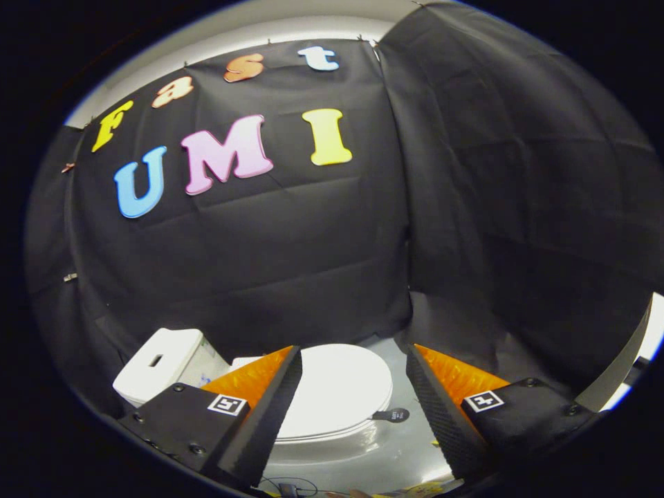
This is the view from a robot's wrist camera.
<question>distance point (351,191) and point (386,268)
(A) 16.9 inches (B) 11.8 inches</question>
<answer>A</answer>
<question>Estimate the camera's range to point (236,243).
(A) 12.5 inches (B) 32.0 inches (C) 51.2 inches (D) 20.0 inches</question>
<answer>B</answer>
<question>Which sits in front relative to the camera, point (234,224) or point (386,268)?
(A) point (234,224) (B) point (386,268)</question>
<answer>A</answer>
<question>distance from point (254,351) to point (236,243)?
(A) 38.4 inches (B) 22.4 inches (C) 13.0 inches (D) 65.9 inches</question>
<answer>B</answer>
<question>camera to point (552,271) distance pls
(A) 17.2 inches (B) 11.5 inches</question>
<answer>A</answer>
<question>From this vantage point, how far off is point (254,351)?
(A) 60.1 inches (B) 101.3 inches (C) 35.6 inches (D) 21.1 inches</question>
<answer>C</answer>
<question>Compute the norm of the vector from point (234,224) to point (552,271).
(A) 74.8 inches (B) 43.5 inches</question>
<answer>B</answer>
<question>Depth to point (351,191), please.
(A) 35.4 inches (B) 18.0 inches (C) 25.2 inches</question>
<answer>A</answer>
